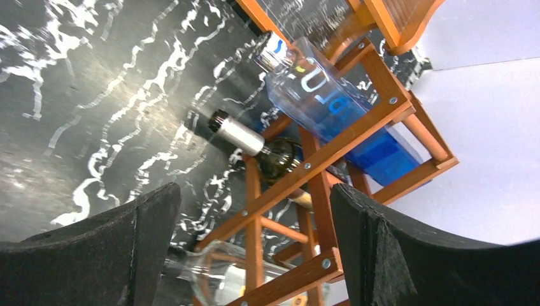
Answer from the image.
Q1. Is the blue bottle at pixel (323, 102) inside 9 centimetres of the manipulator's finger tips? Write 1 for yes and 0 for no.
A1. 0

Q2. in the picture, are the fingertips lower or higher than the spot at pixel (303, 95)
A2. Lower.

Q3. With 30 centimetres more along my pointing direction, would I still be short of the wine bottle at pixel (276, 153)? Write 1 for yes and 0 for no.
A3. 0

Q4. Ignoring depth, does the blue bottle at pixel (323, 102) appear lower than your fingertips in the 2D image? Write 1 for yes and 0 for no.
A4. 0.

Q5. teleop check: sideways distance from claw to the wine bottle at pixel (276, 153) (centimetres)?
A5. Right: 1.7 centimetres.

